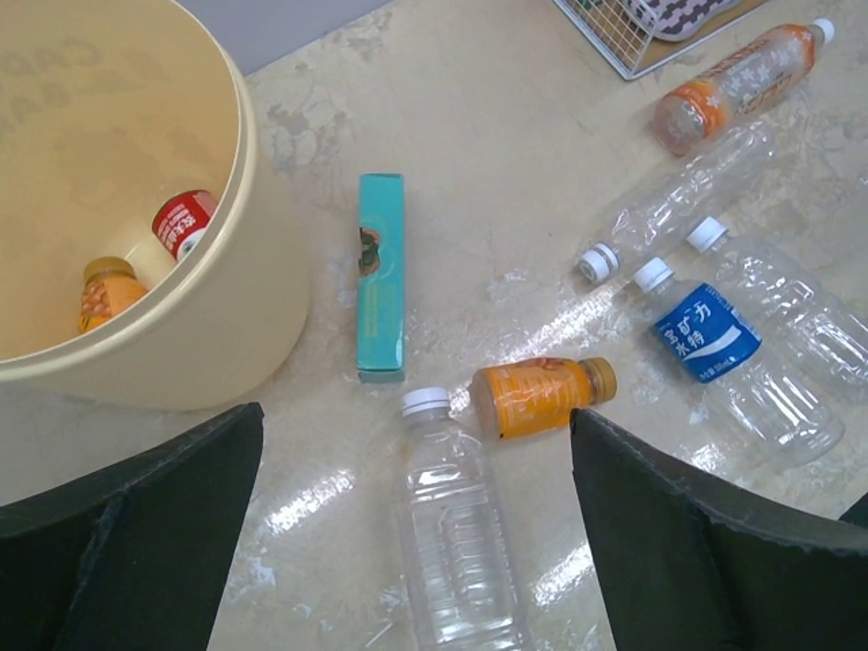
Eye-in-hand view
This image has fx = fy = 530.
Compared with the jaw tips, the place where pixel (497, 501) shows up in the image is lower.
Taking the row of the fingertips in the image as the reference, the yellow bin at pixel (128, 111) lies above it.
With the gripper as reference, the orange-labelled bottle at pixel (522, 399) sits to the right.
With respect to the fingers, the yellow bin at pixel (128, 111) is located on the left.
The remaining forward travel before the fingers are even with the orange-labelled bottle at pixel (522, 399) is 15.9 cm.
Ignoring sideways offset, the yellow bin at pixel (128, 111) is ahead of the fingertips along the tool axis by 31.2 cm.
